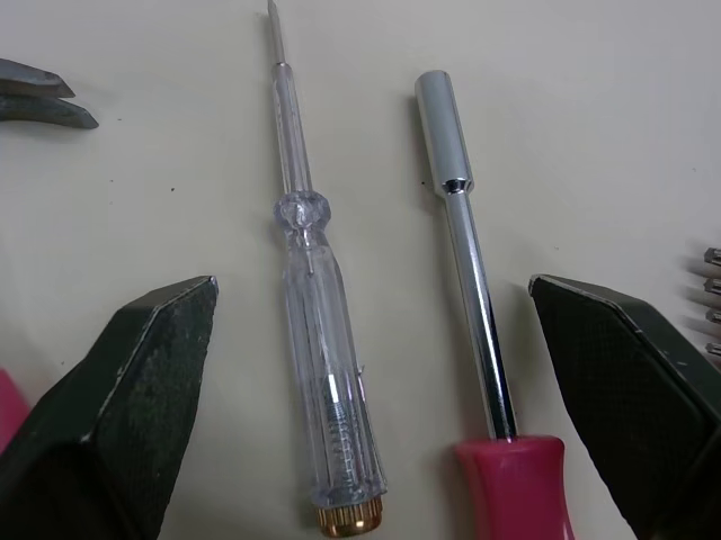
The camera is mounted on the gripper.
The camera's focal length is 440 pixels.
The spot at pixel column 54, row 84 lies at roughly 11.2 centimetres from the camera.
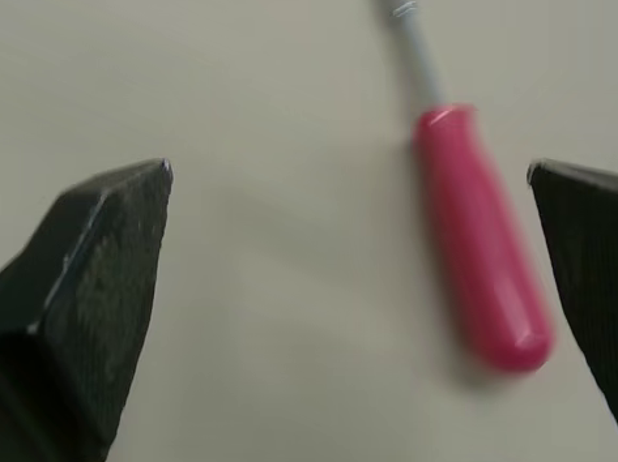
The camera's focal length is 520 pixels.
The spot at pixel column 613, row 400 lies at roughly 7.1 centimetres from the camera.
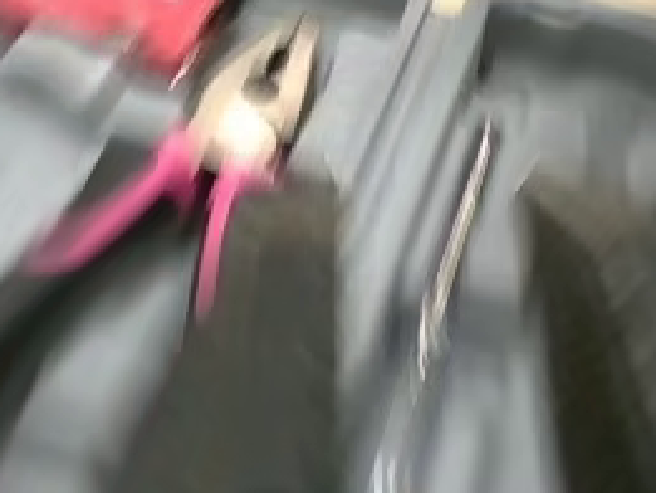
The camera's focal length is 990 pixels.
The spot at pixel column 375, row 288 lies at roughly 21.3 centimetres from the camera.
